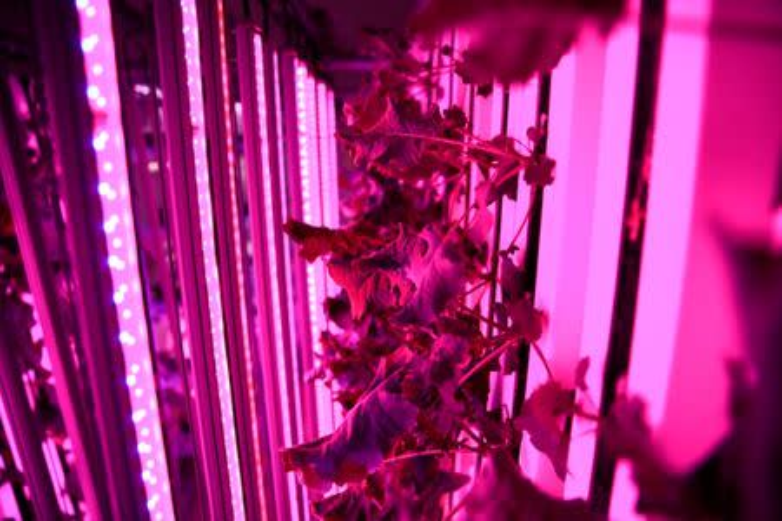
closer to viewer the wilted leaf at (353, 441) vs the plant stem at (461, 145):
the wilted leaf
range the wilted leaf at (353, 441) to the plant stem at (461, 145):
368mm
